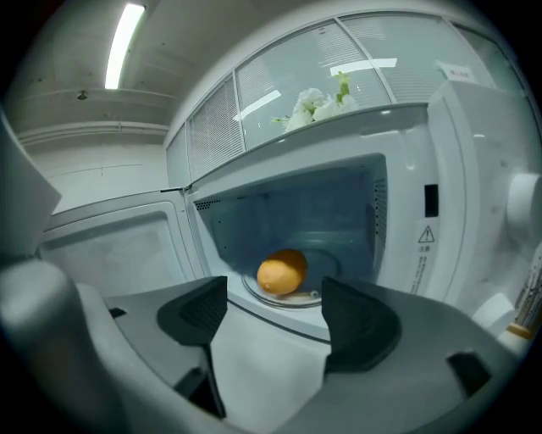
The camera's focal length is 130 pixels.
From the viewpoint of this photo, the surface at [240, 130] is 96.7 cm away.
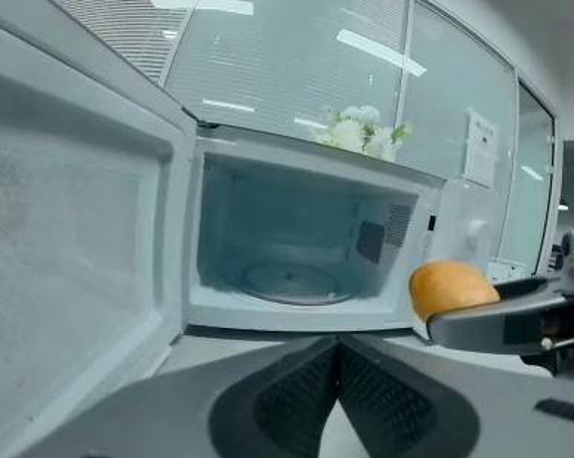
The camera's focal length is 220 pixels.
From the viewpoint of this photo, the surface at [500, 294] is 15.0 cm away.
